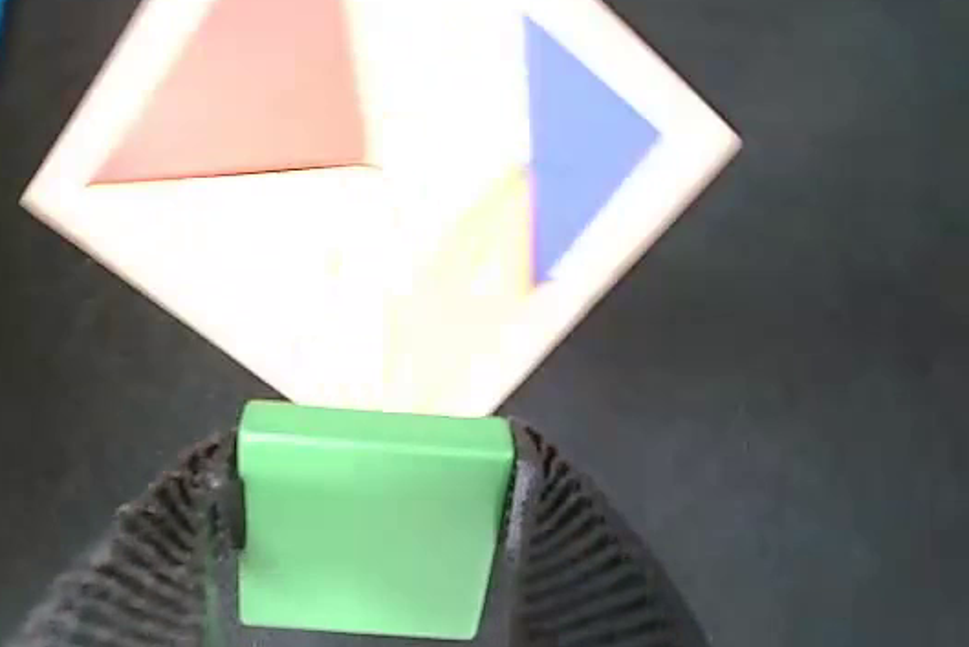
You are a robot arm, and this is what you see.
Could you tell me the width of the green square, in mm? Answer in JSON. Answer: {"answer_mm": 38}
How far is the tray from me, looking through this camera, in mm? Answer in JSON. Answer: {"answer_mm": 207}
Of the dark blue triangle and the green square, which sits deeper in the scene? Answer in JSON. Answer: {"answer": "dark blue triangle"}
